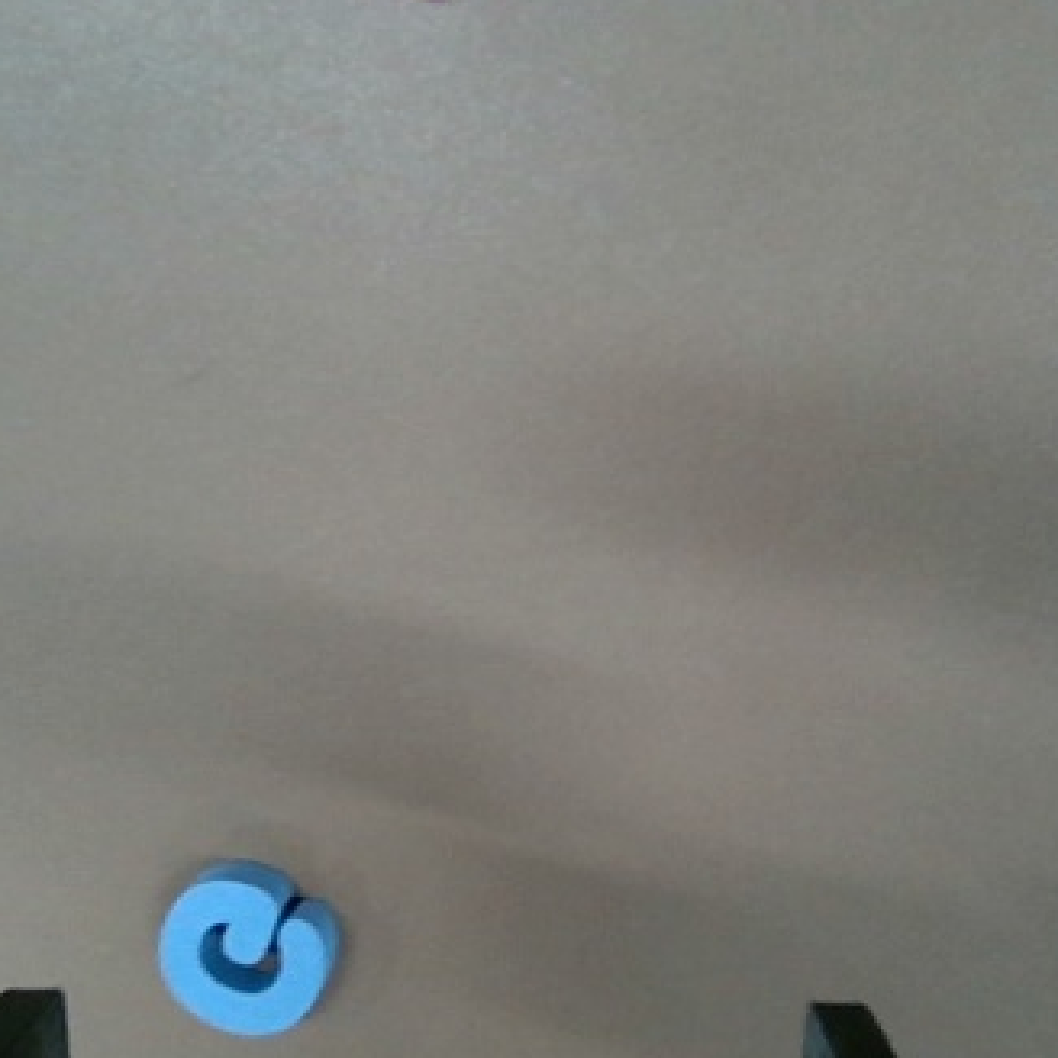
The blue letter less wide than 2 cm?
No.

